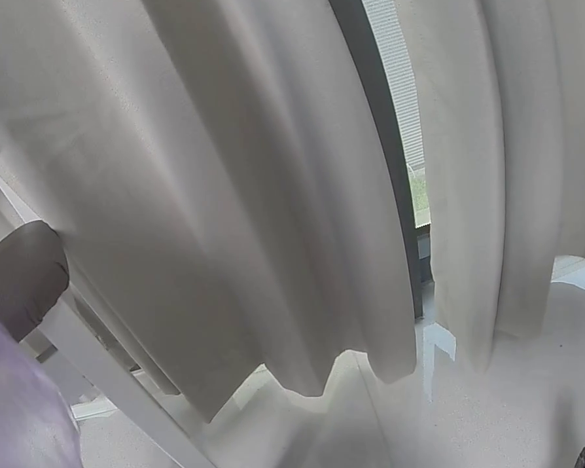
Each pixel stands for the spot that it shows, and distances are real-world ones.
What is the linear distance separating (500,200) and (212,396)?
1.556 ft

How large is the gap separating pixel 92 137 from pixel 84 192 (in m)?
0.064

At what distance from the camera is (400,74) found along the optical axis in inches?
16.86

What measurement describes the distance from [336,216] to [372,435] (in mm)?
323

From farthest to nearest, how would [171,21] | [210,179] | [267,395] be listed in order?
[267,395]
[210,179]
[171,21]

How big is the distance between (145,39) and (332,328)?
43.3 cm

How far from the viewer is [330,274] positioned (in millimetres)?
449

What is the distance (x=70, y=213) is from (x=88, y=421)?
54.0 cm

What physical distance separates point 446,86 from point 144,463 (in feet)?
2.240

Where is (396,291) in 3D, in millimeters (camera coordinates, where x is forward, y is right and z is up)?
(397, 122, -62)

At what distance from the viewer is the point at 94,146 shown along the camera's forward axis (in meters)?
0.347

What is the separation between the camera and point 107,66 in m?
0.326

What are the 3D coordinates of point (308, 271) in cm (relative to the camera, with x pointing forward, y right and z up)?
(44.2, 2.1, -4.8)

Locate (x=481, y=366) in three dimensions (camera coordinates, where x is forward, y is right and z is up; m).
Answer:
(0.460, 0.285, -0.174)

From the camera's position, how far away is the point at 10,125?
0.270 meters

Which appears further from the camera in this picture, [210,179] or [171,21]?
[210,179]

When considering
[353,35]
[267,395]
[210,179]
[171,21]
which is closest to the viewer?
[171,21]

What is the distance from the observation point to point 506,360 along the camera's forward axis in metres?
0.493

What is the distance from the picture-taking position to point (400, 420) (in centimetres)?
46.0

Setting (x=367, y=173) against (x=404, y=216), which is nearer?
(x=367, y=173)

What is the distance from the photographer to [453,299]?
18.84 inches

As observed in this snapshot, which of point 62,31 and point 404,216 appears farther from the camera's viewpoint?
point 404,216

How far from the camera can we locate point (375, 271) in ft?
1.259
